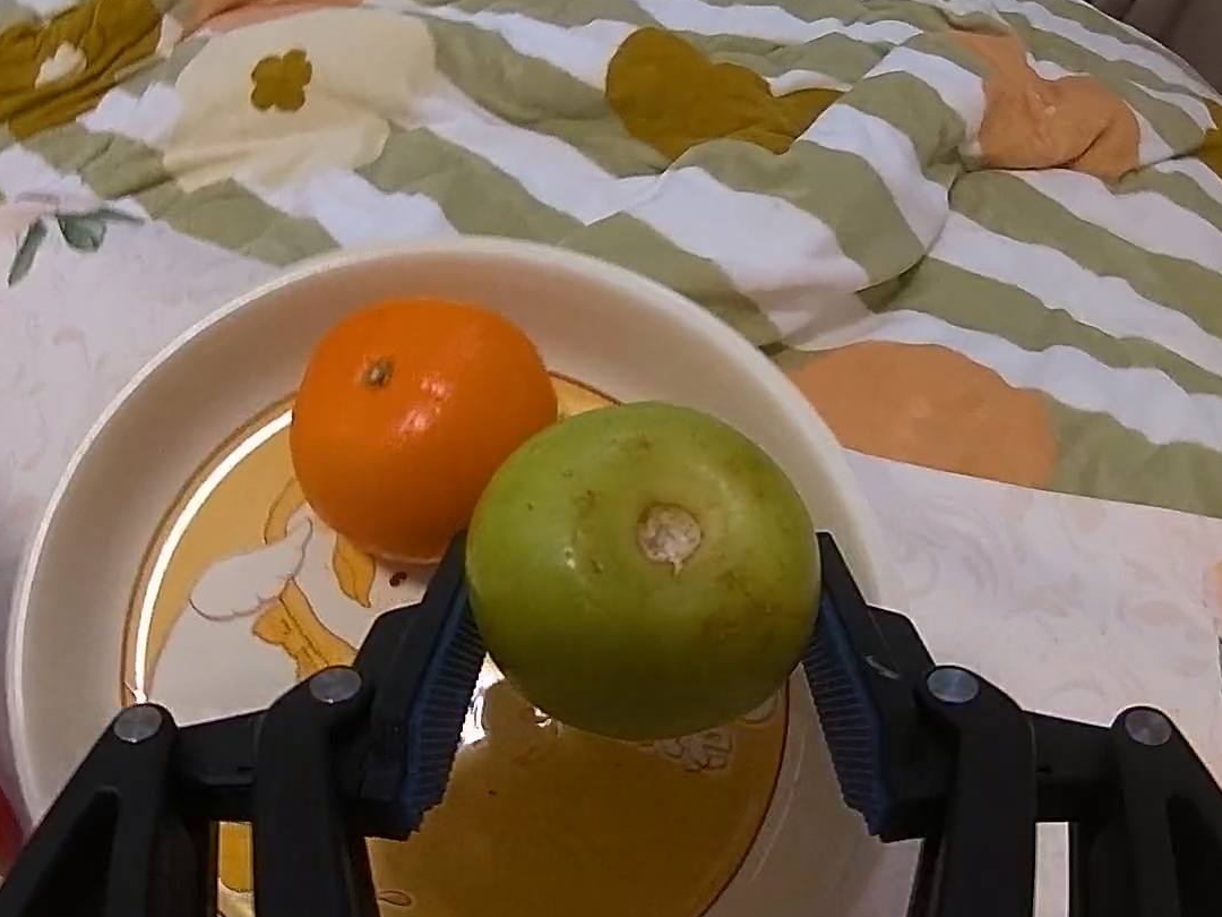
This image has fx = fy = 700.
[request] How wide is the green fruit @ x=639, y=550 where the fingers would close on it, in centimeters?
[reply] Approximately 4.8 cm
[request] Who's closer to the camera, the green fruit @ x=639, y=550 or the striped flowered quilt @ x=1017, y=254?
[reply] The green fruit
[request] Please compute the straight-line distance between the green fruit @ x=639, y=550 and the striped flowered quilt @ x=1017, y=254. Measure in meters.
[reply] Approximately 0.514 m
